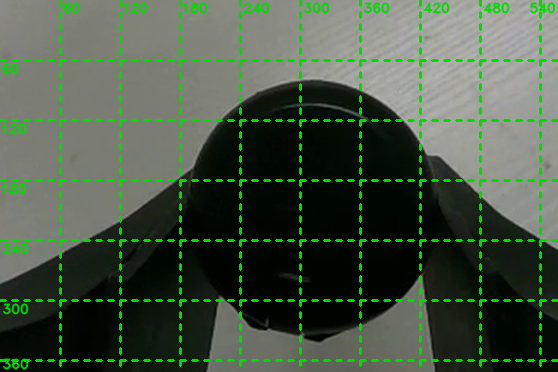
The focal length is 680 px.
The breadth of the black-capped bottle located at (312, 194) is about 1.6 inches.
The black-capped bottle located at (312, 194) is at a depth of 4.2 inches.
